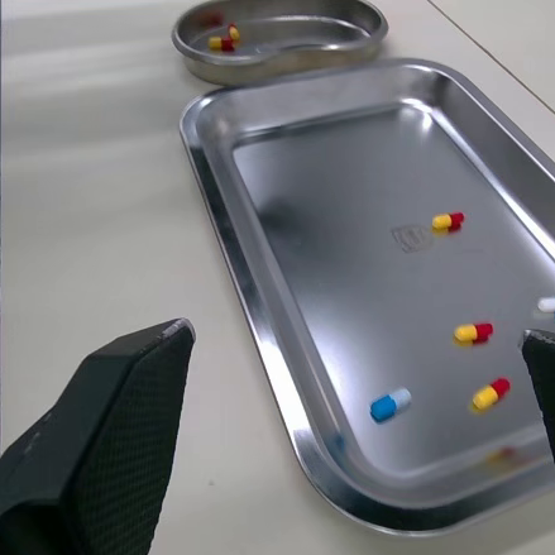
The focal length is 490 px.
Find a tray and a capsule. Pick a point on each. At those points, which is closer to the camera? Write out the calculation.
Tray: at (325, 170), depth: about 32.4 cm
Capsule: at (496, 391), depth: about 22.8 cm
Compare the depths: 22.8 < 32.4
Closer to the camera: capsule
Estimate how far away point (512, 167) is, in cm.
31.3
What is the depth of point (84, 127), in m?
0.348
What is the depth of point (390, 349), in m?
0.246
